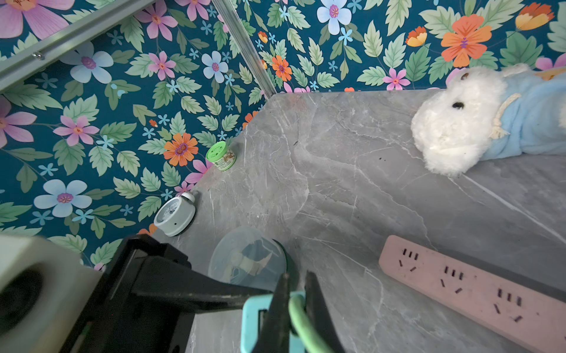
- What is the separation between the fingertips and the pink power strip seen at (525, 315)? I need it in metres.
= 0.228
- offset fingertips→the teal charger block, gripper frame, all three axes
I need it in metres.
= 0.018 to the left, 0.010 down and 0.004 back
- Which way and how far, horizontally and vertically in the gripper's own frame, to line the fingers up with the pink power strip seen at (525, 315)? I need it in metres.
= 0.203 to the right and 0.095 down
